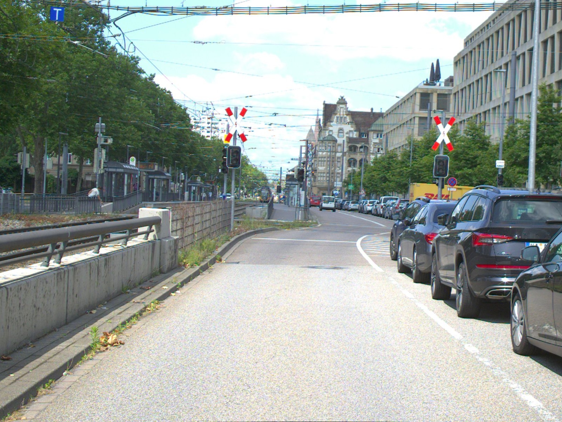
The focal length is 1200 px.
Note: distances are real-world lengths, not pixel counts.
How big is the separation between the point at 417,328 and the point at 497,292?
1.35m

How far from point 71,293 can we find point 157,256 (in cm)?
668

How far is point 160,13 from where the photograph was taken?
32.8 meters

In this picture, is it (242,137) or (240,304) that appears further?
(242,137)

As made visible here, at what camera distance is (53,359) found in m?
9.78

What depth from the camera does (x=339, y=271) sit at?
78.9 feet

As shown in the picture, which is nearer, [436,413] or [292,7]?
[436,413]

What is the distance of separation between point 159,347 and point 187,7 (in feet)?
73.8

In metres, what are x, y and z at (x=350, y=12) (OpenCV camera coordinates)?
(1.89, -5.39, 32.83)

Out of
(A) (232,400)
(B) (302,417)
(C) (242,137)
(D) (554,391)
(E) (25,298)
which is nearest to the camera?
(B) (302,417)

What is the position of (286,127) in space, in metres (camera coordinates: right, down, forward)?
(0.20, -2.99, 43.59)

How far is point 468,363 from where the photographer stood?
10.9 m

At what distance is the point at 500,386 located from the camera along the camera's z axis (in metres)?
9.54

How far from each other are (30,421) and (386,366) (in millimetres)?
3860

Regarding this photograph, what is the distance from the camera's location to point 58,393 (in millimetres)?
8727

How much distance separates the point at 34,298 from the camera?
10452mm

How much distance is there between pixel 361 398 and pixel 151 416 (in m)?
1.63

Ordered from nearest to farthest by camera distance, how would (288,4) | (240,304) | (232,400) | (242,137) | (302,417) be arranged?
(302,417) → (232,400) → (240,304) → (288,4) → (242,137)

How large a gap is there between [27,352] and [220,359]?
1692 millimetres

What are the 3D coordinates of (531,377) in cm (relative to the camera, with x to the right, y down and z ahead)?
(211, 139, 1011)

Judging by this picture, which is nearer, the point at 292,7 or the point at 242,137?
the point at 292,7

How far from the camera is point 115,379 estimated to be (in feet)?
31.0

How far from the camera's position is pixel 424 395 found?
9166mm
